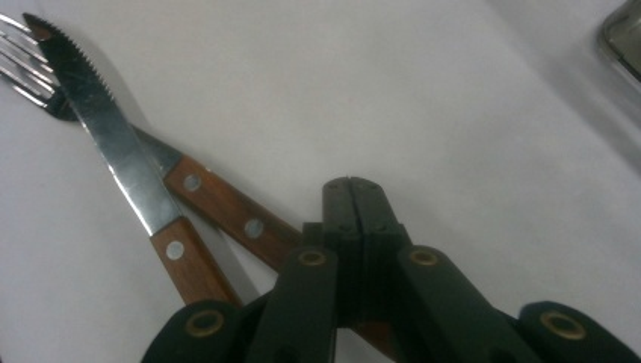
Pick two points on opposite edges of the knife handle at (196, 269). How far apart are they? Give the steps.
Physical span ≈ 1.2 cm
Opposite edges: (175, 283), (213, 259)
Span in pixels = sqrt((213 - 175)^2 + (283 - 259)^2) = 45 px
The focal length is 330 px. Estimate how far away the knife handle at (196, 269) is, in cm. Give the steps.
Distance = focal length * physical span / span in pixels = 330 * 1.2 / 45 = 8.8 cm
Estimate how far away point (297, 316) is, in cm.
5.3
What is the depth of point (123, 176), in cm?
9.5
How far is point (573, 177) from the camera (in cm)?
11.3
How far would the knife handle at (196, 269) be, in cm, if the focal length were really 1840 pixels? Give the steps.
Distance = focal length * physical span / span in pixels = 1840 * 1.2 / 45 = 49.1 cm
